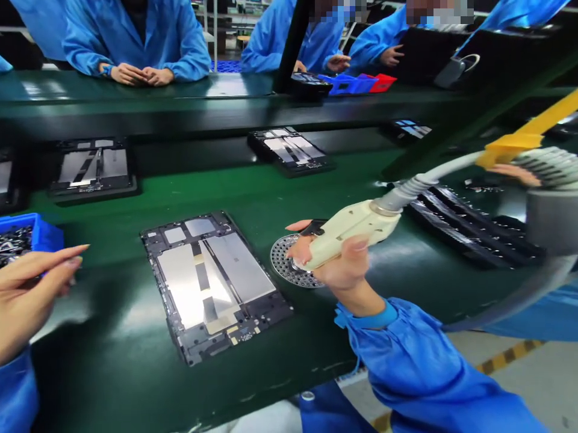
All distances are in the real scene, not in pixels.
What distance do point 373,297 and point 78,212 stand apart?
19.09 inches

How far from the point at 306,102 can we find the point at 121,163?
2.696 ft

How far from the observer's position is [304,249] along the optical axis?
238mm

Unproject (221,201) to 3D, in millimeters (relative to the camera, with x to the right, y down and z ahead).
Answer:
(-138, -43, 375)

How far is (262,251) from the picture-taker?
31.7 cm

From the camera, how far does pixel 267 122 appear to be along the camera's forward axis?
86.6 cm

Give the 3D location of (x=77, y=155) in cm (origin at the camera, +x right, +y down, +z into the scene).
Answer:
(-48.1, -19.1, 32.5)

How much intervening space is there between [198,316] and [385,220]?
0.253 metres

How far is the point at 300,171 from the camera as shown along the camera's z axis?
49.4 cm

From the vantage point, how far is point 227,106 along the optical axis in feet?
2.556

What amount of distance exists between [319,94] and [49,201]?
1.026m

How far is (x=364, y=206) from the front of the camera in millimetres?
169

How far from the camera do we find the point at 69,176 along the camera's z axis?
28.7cm

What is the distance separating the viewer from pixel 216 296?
0.242 m

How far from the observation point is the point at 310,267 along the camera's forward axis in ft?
0.804

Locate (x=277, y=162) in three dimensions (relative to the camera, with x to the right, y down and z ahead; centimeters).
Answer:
(-3.3, -18.6, 50.7)

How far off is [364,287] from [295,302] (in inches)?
4.53

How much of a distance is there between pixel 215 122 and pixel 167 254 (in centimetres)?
86.9
